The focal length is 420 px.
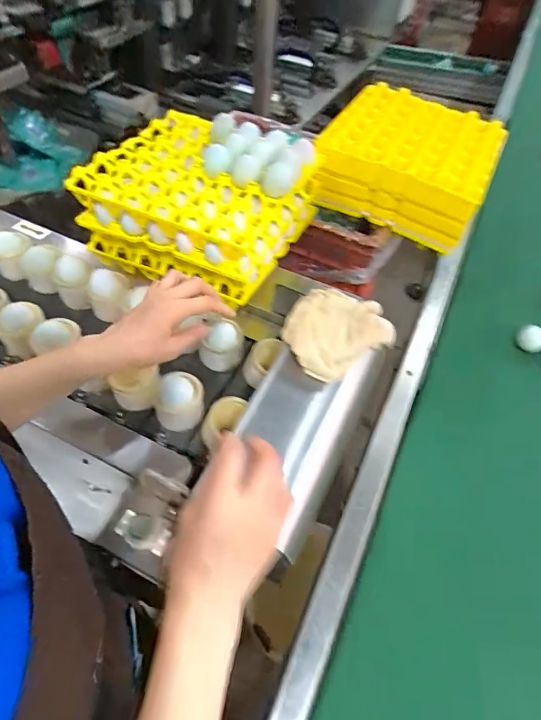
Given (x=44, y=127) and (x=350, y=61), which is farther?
(x=350, y=61)

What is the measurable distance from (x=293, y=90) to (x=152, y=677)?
1889 mm

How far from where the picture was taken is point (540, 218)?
3.788 feet

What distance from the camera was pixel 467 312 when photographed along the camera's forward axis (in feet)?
2.93

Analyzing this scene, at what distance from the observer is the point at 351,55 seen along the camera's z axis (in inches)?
79.71

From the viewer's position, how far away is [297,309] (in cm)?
54.5

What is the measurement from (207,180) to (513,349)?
0.66 metres

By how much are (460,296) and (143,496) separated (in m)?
0.75

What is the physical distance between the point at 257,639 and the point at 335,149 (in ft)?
3.55

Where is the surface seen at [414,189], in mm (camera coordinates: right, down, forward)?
(240, -284, 705)

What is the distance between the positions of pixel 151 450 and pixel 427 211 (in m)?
0.58

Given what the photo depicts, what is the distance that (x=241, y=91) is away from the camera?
1604 mm

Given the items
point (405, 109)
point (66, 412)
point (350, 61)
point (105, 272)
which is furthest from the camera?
point (350, 61)

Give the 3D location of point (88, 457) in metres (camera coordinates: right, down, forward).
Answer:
(-0.245, 0.131, 0.570)

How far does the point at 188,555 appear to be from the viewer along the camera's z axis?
0.32 meters

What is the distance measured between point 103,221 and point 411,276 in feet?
5.91

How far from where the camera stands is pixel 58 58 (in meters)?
1.48

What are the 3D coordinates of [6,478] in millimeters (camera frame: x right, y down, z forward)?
(-157, 71, 252)

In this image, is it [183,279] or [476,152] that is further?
[476,152]

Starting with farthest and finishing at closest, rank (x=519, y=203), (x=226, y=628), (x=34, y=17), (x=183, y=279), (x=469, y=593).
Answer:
(x=34, y=17)
(x=519, y=203)
(x=469, y=593)
(x=183, y=279)
(x=226, y=628)

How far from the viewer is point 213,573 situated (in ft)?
1.04

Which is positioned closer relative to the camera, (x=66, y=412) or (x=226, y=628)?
(x=226, y=628)

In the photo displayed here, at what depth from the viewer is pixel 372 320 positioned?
0.57 metres
